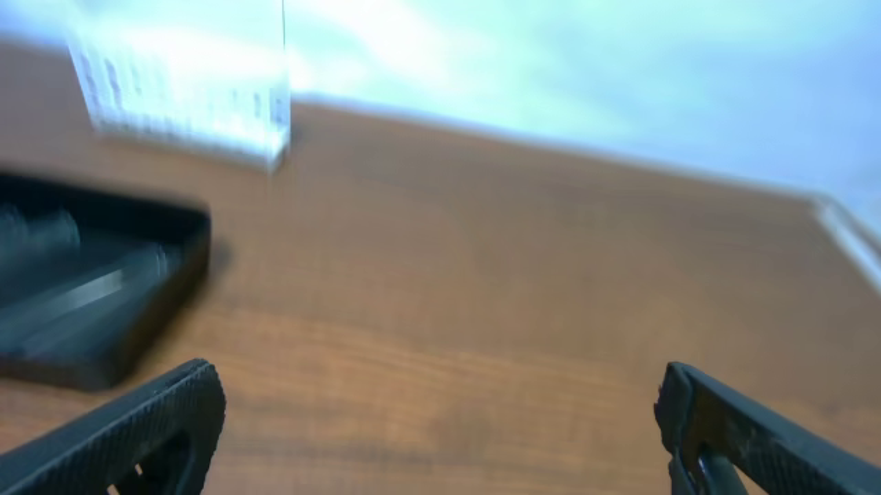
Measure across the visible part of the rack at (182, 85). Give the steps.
Actual size ≈ 19.1 cm
Opposite edges: (80, 85), (288, 85)
Apparent size = 288 − 80 = 208 px
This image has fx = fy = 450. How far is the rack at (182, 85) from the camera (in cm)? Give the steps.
Distance from the camera = focal length × actual size / apparent size = 450 × 19.1 / 208 = 41.3 cm
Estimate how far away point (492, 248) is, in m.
0.40
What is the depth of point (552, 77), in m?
0.56
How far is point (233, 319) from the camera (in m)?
0.29
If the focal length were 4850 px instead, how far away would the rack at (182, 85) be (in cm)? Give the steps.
Distance from the camera = focal length × actual size / apparent size = 4850 × 19.1 / 208 = 445.4 cm
